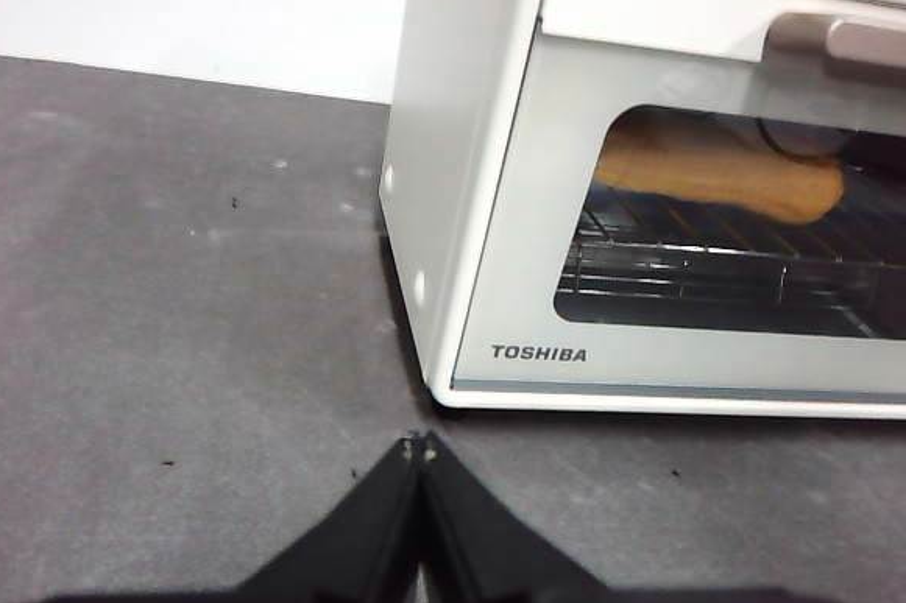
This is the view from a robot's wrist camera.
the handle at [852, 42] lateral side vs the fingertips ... right
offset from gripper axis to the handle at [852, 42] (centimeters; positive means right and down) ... (12.2, -7.2)
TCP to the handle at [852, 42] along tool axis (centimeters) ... 11.1
